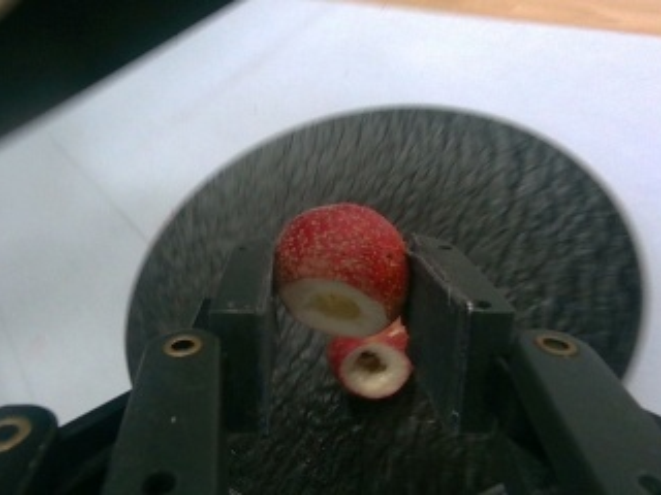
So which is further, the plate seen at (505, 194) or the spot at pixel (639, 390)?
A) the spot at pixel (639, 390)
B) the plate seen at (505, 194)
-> B)
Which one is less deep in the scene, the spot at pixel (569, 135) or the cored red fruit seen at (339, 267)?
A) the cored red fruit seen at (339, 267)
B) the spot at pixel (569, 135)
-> A)
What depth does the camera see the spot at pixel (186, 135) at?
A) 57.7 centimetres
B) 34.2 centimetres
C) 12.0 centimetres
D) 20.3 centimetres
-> B)
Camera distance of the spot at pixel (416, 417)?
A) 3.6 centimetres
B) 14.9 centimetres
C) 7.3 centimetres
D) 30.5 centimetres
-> B)
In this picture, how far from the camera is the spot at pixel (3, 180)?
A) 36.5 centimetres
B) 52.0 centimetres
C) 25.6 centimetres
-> A)
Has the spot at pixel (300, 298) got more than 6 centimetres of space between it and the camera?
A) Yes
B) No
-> A)
